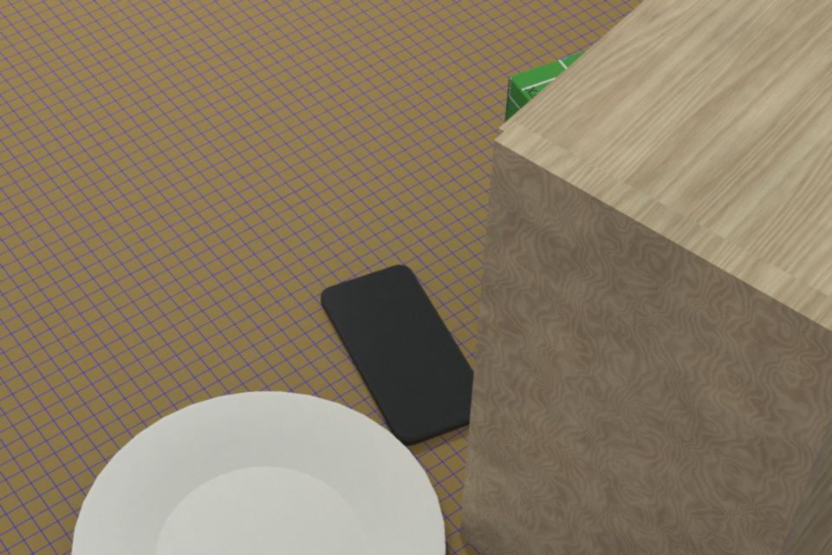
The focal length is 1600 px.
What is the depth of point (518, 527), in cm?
94.8
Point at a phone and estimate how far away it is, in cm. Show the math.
Pixel: (402, 353)
Endpoints: (361, 376), (447, 328)
Size in pixels = √((447 - 361)² + (376 - 328)²) = 98 px
Real size ≈ 7.1 cm
Distance = focal length · real size / size in pixels = 1600 · 7.1 / 98 = 115.9 cm
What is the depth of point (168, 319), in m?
1.11
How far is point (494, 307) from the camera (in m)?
0.83
